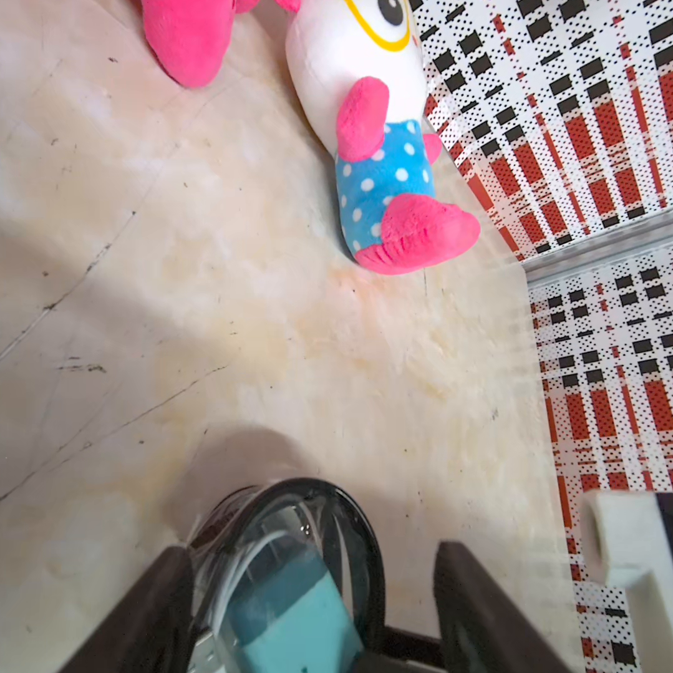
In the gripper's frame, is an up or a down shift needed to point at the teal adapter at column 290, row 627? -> down
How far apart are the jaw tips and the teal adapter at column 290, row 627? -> 6.9 cm
